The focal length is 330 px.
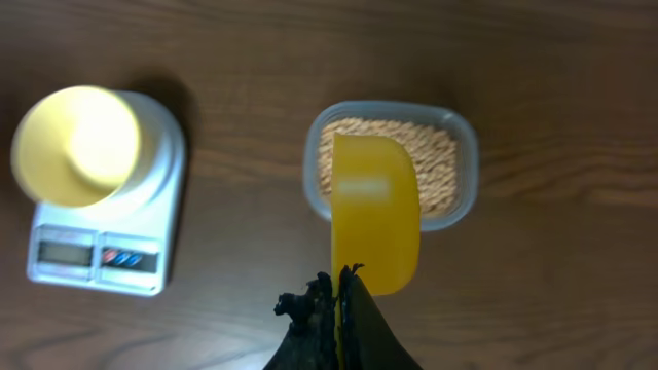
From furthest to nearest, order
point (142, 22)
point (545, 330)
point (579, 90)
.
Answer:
point (142, 22), point (579, 90), point (545, 330)

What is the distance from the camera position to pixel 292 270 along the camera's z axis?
375mm

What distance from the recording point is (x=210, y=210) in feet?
1.267

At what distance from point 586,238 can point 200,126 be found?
0.461 meters

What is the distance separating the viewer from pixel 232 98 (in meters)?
0.402

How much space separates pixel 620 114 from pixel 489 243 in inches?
8.68

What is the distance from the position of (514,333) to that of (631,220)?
0.185m

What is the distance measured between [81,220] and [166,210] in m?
0.096

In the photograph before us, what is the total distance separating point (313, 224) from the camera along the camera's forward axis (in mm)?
381

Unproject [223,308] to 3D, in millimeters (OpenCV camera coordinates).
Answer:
(-114, 140, 372)

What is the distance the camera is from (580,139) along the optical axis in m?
0.385

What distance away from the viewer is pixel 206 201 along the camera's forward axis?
38.8 centimetres

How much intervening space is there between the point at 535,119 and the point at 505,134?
40 mm

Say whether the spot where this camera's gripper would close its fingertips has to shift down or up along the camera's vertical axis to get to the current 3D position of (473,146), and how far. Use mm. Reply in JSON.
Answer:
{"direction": "up", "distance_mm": 70}

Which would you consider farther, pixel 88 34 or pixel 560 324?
pixel 88 34

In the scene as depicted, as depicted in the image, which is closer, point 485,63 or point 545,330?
point 545,330

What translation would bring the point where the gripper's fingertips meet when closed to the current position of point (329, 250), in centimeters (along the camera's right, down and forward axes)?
(0.4, 4.0, 28.3)

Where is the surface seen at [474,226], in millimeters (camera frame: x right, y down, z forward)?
(168, 49, 376)

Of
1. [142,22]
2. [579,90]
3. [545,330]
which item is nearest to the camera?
[545,330]

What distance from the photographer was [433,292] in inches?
14.48

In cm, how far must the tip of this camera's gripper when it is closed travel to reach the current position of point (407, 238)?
3.7

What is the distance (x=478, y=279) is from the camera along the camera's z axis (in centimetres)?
36.8

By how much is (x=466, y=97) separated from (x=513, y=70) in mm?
68

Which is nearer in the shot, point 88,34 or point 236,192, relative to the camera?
point 236,192

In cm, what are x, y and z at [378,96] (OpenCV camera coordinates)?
(6.3, -10.4, 39.7)

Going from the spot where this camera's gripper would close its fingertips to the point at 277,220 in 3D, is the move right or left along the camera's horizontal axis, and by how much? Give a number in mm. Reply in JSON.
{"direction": "left", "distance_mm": 56}

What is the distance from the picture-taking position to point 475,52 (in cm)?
40.2
